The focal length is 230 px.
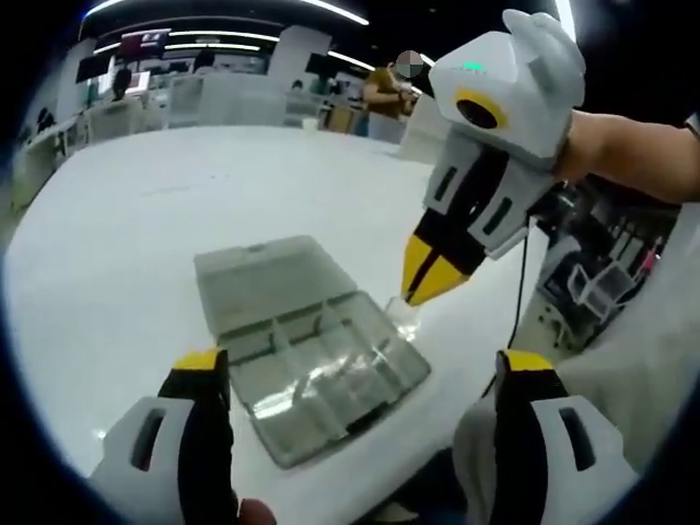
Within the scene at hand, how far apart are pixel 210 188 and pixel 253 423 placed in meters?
0.43

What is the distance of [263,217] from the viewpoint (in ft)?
1.22

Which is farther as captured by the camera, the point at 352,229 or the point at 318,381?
the point at 352,229

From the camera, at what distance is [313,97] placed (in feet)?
7.41

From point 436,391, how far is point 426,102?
3.841ft

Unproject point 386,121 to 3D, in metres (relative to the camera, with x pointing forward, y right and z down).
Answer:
(1.349, 0.172, -0.880)

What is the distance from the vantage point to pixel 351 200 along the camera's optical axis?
52.4 cm

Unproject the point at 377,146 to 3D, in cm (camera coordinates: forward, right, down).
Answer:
(119.1, 9.6, -60.7)

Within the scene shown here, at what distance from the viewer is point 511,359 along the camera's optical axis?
3.47 inches

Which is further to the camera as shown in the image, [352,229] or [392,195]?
[392,195]

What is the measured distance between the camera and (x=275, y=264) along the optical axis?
28.9 cm

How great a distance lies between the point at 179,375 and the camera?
0.205 feet

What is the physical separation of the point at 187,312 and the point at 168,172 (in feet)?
1.35

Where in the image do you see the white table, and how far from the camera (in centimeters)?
[164,208], 29.8 centimeters

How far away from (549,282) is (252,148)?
10.556 feet

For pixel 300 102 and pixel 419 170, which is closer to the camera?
pixel 419 170

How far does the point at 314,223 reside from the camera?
0.40 meters

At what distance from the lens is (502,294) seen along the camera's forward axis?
433 mm
